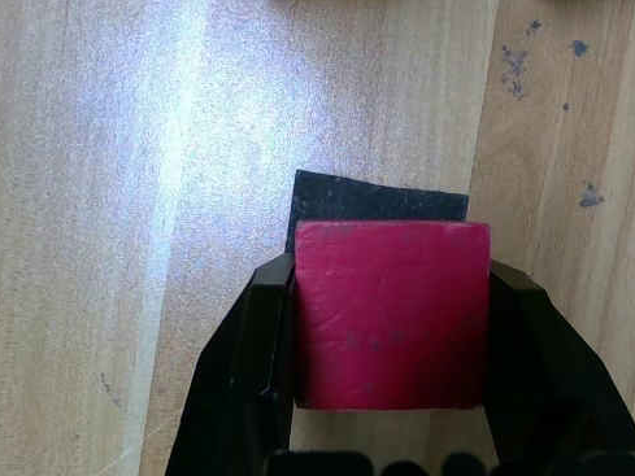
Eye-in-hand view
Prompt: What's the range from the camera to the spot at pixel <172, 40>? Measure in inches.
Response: Approximately 5.7 inches

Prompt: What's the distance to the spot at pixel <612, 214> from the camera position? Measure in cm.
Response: Approximately 13.8 centimetres

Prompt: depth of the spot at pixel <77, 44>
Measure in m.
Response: Approximately 0.145 metres

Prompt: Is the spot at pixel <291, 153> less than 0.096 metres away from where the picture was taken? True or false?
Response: False

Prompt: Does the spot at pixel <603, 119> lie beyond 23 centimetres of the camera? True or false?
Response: False

